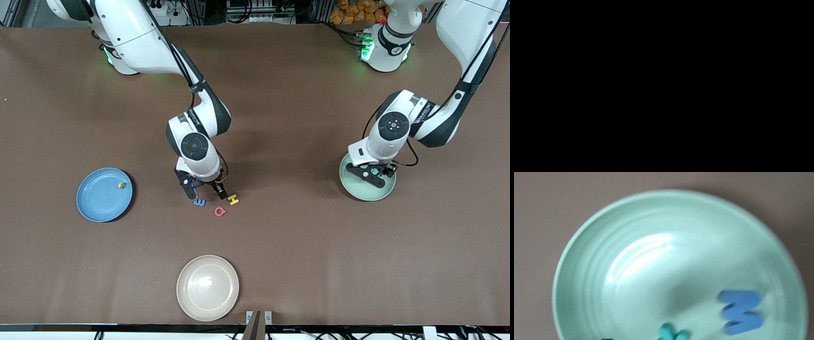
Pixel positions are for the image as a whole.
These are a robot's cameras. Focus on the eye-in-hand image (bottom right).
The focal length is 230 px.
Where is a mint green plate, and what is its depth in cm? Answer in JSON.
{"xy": [590, 253], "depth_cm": 18.7}
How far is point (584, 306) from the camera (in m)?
0.203
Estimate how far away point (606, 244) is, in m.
0.187
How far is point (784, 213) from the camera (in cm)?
17.2
